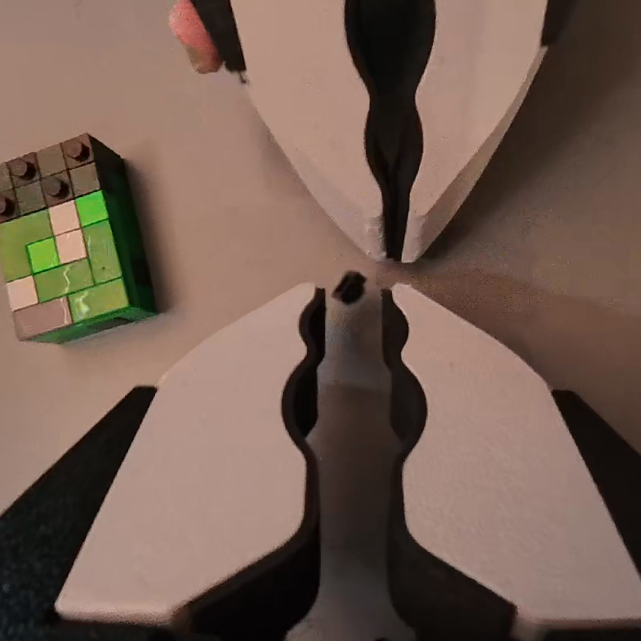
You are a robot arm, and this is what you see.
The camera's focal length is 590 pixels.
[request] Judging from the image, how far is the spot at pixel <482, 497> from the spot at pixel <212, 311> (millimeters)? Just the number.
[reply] 107
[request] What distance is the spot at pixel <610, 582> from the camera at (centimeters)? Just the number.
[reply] 6
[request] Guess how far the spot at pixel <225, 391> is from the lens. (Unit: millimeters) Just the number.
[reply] 95
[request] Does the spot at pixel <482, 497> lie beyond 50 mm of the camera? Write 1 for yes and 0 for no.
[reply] 1
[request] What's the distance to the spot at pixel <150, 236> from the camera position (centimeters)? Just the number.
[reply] 17
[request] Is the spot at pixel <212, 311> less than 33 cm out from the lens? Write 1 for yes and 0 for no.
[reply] 1
